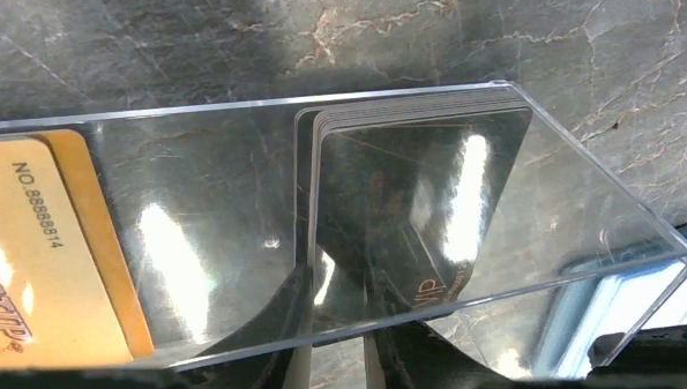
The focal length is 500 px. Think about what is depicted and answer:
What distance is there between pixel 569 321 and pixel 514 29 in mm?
162

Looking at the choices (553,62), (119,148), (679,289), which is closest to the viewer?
(119,148)

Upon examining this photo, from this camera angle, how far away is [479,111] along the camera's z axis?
0.438 feet

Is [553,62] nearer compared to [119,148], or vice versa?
[119,148]

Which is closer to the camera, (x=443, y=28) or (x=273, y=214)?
(x=443, y=28)

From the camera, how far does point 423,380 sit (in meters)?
0.070

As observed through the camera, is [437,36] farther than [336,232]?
No

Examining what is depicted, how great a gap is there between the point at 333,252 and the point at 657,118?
0.113 m

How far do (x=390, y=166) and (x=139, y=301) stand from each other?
0.081m

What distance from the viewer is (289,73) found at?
11.2 centimetres

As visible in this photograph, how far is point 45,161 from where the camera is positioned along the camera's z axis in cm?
10.6

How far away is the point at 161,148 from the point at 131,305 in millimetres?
54

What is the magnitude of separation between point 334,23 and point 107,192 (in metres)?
0.064

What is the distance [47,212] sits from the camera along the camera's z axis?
0.373 feet

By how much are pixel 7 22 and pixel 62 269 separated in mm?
62

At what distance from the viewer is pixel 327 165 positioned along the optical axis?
129 mm

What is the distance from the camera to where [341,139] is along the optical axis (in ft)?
0.412

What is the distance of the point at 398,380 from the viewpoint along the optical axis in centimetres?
6.9

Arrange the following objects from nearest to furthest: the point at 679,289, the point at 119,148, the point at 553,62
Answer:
the point at 119,148
the point at 553,62
the point at 679,289

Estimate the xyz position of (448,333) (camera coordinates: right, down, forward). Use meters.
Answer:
(0.046, 0.061, 0.218)

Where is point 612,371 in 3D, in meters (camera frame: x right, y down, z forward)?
(0.060, 0.040, 0.110)

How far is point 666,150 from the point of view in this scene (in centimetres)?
17.4

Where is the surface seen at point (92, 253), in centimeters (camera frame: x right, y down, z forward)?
(-6.3, 1.5, 12.6)
